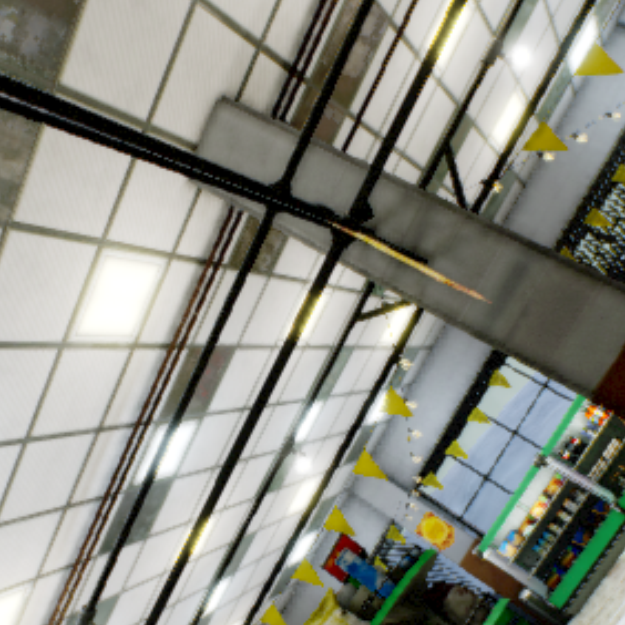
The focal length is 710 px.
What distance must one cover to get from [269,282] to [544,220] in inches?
326

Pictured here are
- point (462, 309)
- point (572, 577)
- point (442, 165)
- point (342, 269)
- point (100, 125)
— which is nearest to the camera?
point (100, 125)

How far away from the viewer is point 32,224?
15.4 ft

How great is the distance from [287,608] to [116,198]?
1351 cm

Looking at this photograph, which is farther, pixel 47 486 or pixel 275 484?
pixel 275 484

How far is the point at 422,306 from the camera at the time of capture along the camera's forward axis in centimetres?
499

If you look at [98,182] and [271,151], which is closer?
[98,182]

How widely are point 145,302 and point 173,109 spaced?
163cm

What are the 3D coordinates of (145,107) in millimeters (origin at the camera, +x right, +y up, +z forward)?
(-1187, 1387, 5108)

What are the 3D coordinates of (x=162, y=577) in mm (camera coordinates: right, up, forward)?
(-2086, -3686, 9277)

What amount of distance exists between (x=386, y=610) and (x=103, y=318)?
3171 mm

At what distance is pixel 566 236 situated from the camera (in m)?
14.3

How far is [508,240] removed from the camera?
15.5 ft

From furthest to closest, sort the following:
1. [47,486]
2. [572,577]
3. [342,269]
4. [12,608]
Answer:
[572,577] → [342,269] → [12,608] → [47,486]

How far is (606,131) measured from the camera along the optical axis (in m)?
14.0

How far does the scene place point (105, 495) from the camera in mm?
6727

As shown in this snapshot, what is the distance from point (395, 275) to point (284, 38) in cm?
235

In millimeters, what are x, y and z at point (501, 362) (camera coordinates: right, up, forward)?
(3702, -1087, 14378)

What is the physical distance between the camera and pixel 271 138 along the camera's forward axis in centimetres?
549

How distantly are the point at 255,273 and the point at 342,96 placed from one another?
1893 mm

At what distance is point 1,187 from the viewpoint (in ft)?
14.4

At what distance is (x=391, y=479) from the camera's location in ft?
49.8

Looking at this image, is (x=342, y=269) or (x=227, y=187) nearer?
(x=227, y=187)
